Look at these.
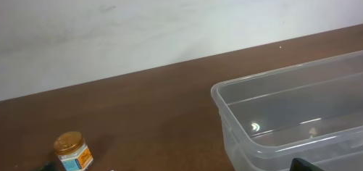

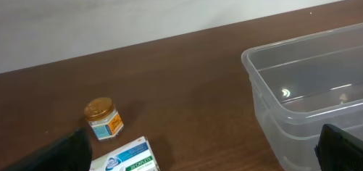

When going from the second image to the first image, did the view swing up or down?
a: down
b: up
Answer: b: up
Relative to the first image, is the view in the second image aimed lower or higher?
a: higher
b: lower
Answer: b: lower
